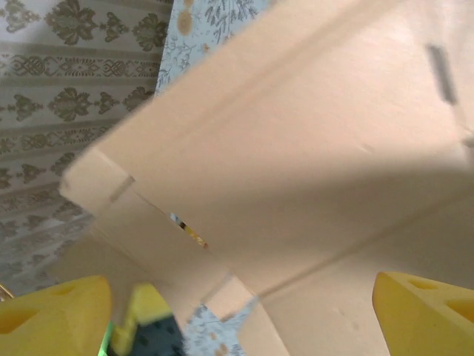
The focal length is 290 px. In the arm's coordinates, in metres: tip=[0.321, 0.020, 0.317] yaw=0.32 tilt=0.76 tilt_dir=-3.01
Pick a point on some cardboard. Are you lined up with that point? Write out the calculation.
Cardboard: pixel (309, 142)
Going straight down, the gripper lands at: (425, 151)
Error right in the picture ≈ -0.076 m
Error up in the picture ≈ 0.013 m
Picture right, in the arm's axes = (cos(yaw), sin(yaw)) = (cos(0.32), sin(0.32)) = (0.949, 0.315)
Picture up, in the arm's axes = (-sin(yaw), cos(yaw)) = (-0.315, 0.949)
Move = error right · picture right + error up · picture up = -0.076 · (0.949, 0.315) + 0.013 · (-0.315, 0.949) = (-0.076, -0.012) m
Goal = tip + move = (0.321, 0.020) + (-0.076, -0.012) = (0.245, 0.008) m
Distance to move = √((-0.076)² + (-0.012)²) = 0.077 m
Lined up (within 0.02 m)? 0.077 ≥ 0.02, so no
